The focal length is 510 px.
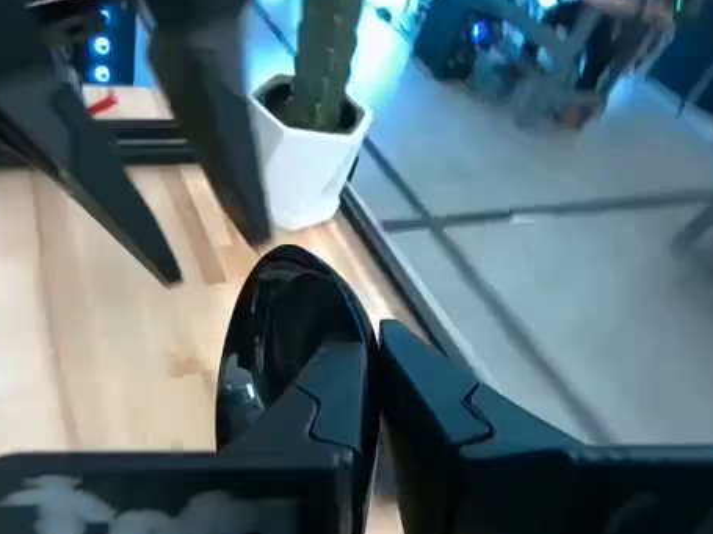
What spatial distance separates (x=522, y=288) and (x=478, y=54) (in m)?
2.189

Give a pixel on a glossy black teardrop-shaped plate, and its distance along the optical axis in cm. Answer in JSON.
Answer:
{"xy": [287, 349], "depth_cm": 12.2}

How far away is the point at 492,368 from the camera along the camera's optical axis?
1.778 m

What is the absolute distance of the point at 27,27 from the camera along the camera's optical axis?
99 millimetres

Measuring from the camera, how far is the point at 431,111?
316.0 centimetres

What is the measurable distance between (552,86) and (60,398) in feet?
11.534

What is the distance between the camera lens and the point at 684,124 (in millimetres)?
4455

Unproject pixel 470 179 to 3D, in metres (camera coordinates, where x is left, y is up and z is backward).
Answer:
(-0.595, 0.461, -2.693)

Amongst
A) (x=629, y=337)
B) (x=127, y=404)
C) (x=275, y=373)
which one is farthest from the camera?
(x=629, y=337)

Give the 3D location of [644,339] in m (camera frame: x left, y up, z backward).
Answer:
(-1.195, -0.299, -2.168)

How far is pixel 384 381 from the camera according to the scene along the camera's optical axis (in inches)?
3.65

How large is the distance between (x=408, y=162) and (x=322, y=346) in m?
2.619

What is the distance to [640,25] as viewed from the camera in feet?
10.100

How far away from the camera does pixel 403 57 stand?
12.234ft

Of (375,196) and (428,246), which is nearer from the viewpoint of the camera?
(428,246)

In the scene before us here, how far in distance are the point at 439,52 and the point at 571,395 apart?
261.1 cm

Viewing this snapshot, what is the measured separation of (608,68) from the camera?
10.868 ft

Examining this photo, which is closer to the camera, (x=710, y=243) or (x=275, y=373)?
(x=275, y=373)
